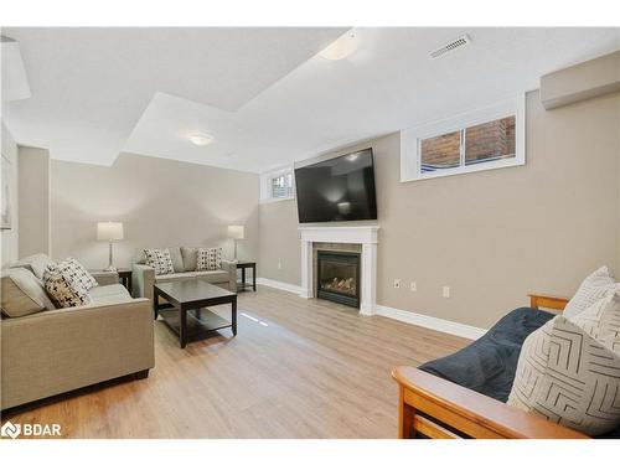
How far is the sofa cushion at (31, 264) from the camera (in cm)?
260.7
